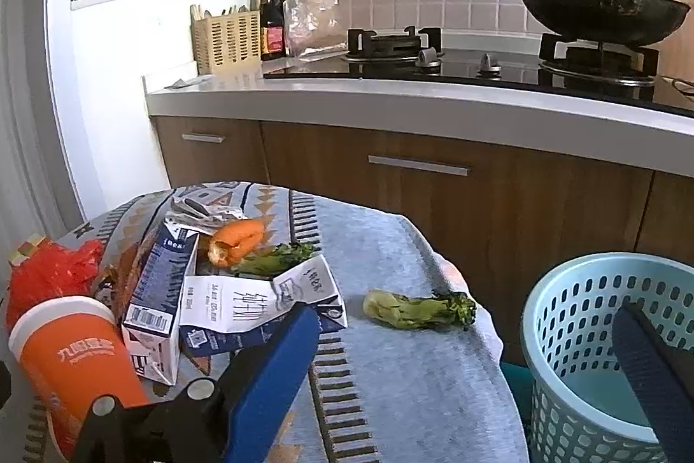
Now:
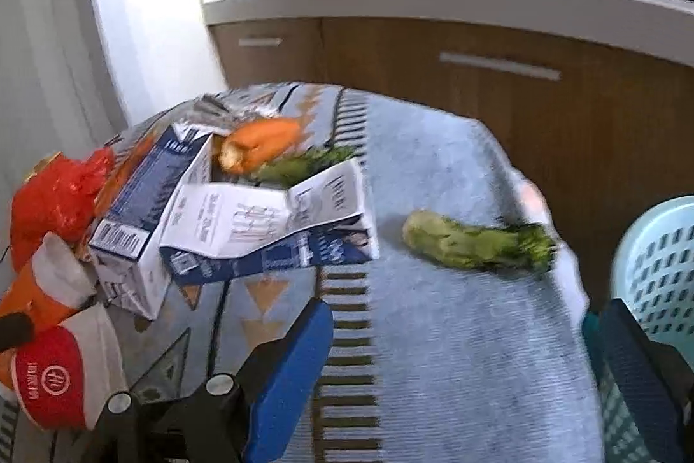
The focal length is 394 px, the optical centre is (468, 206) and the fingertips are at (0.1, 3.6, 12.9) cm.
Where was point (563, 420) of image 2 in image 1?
[496, 420]
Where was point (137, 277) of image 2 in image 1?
[165, 350]
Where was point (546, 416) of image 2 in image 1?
[484, 418]
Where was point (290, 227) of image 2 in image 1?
[280, 308]
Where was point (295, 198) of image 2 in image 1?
[279, 286]
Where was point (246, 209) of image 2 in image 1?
[241, 295]
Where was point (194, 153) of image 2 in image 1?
[189, 250]
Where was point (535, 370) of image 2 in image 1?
[471, 389]
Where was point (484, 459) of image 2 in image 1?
[447, 449]
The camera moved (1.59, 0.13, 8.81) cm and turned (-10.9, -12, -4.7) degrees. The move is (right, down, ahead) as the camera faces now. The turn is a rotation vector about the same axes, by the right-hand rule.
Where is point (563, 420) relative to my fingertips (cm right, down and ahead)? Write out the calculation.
Same point in image 1: (496, 420)
Lens distortion: noticeable, but triangulation still works here
With the camera's turn undone = (496, 420) rotated by (10.9, 12, 4.7) degrees = (562, 341)
Parallax in y = 341 - 420 = -79 px
Pixels from centre = 341 - 206 = 135 px
Depth = (focal length · move down - pixels from centre · move ahead) / parallax = (394 · 0.13 - 135 · 8.81) / (-79) = (51.22 - 1189.35) / (-79) = -1138.13 / (-79) = 14.4 cm
Right of the camera ≈ 4.0 cm
Down from the camera ≈ 9.0 cm
Offset = (right, down, depth) - fingertips = (4.0, 9.0, 14.4) - (0.1, 3.6, 12.9) = (3.9, 5.4, 1.5) cm
Between the fingers? no
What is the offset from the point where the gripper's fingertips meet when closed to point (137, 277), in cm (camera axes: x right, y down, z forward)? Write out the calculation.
Same point in image 1: (165, 350)
Lens distortion: noticeable, but triangulation still works here
With the camera's turn undone = (165, 350) rotated by (10.9, 12, 4.7) degrees = (282, 240)
Parallax in x = 282 - 137 = 145 px
Pixels from centre = 282 - 468 = -186 px
Depth = (focal length · move right - pixels from centre · move ahead) / parallax = (394 · 1.59 - (-186) · 8.81) / 145 = (626.46 - (-1638.66)) / 145 = 2265.12 / 145 = 15.6 cm
Right of the camera ≈ -18.3 cm
Down from the camera ≈ 4.0 cm
Offset = (right, down, depth) - fingertips = (-18.3, 4.0, 15.6) - (0.1, 3.6, 12.9) = (-18.4, 0.4, 2.7) cm
Between the fingers? no
